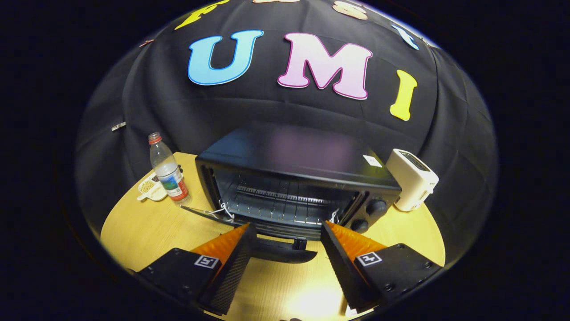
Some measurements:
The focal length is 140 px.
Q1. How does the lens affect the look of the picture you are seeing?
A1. It is a wide fisheye view, with curved distortion and dark corners around the edges.

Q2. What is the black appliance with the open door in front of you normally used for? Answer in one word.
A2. Cooking

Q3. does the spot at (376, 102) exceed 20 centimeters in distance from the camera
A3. Yep

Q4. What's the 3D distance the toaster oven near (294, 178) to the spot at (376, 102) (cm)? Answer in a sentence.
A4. The toaster oven near (294, 178) and the spot at (376, 102) sit about 56.1 centimeters from each other.

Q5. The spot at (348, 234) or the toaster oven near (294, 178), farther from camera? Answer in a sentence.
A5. Out of the spot at (348, 234) and the toaster oven near (294, 178), the one further from the camera is the toaster oven near (294, 178).

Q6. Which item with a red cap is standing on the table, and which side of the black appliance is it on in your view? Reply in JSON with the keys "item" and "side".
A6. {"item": "bottle", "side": "left"}

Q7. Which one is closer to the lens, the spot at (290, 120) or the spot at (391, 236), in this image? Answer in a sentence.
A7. Of the spot at (290, 120) and the spot at (391, 236), the one in front from the camera's view is the spot at (391, 236).

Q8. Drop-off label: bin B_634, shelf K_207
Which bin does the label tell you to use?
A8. The label says to use bin B_634.

